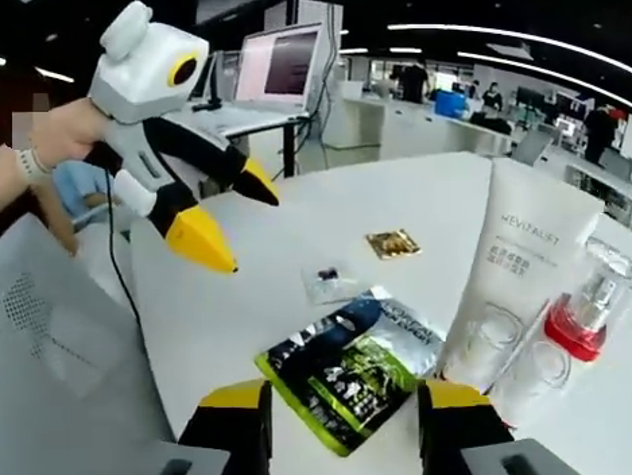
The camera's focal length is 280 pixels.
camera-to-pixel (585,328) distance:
8 cm.
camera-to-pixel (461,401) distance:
7 cm.
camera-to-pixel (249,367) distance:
23 cm.
